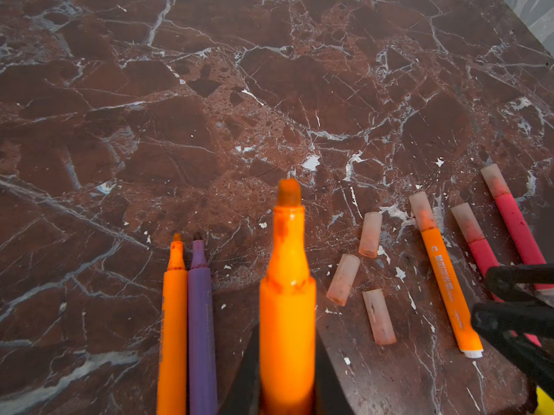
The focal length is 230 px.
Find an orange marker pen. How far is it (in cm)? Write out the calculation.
Position in the image: (172, 379)
Edges: (161, 323), (186, 325)
Apparent size = √((186 − 161)² + (325 − 323)²) = 25 px
Actual size ≈ 1.5 cm
Depth = focal length × actual size / apparent size = 230 × 1.5 / 25 = 13.8 cm
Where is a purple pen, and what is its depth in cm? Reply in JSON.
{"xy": [199, 286], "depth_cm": 15.7}
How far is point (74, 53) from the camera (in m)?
0.218
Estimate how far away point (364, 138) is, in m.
0.258
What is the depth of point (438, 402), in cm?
17.4
